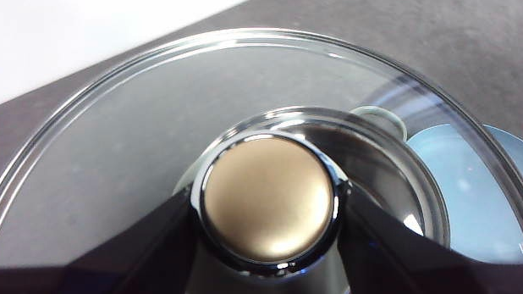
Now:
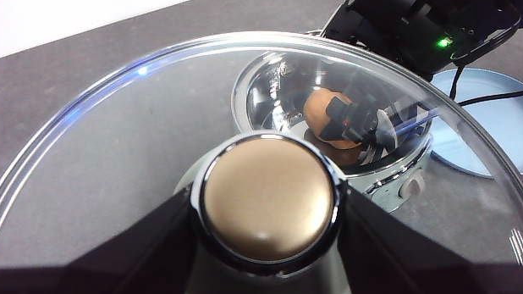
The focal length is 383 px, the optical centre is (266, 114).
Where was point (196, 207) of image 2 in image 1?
on the gripper
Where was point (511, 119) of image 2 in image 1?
hidden
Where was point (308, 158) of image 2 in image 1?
moved
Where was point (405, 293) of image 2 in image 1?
on the gripper
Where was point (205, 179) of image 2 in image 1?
moved
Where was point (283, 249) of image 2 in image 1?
moved
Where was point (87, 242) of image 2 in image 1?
out of view
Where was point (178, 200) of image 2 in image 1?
on the gripper
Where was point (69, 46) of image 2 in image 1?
out of view
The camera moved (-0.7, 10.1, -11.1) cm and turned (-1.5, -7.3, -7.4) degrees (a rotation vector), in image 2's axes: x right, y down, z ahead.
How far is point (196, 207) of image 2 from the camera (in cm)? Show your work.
Match in image 1: it moves with the camera, so can't triangulate
Depth ≈ 10.9 cm
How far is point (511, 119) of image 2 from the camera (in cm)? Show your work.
Match in image 1: hidden, so can't triangulate
Depth ≈ 57.0 cm
